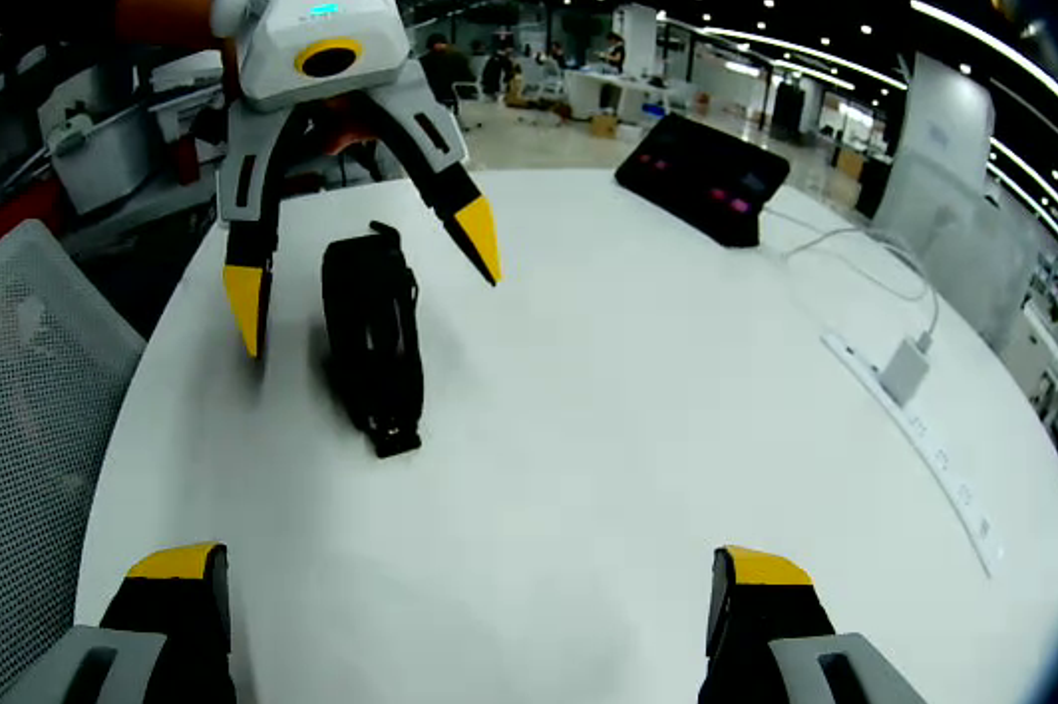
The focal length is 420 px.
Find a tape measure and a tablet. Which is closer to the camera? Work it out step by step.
Tape measure: at (370, 335), depth ≈ 20.0 cm
Tablet: at (693, 179), depth ≈ 44.8 cm
Comparison: 20.0 < 44.8
Answer: tape measure
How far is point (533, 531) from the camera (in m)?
0.174
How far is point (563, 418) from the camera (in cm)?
22.4
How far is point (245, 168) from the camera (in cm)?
17.5
